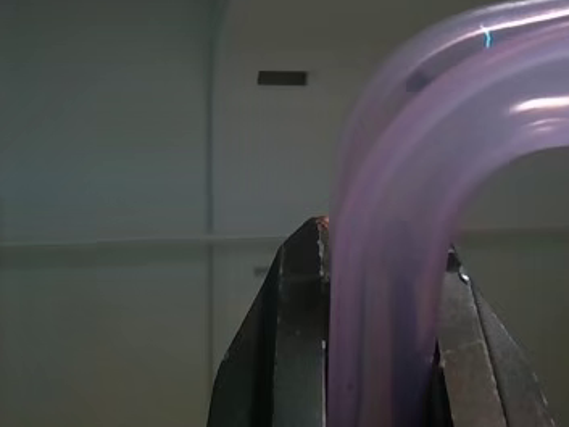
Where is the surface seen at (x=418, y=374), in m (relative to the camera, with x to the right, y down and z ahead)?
(0.015, 0.018, 0.072)

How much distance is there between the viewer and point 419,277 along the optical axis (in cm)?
7.2

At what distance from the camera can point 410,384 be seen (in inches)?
2.84

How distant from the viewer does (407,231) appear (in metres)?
0.071

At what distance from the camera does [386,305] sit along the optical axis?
7.2 cm

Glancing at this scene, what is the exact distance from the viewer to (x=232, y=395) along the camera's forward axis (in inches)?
2.70

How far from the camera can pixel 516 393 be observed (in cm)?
6.9

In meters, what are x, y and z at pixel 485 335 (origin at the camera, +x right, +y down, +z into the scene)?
(0.022, 0.014, 0.072)

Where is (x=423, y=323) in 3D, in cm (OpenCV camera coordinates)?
(1.5, 1.2, 7.2)

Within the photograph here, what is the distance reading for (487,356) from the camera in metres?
0.071

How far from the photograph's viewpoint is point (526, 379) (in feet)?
0.230

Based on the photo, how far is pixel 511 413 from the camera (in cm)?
6.7
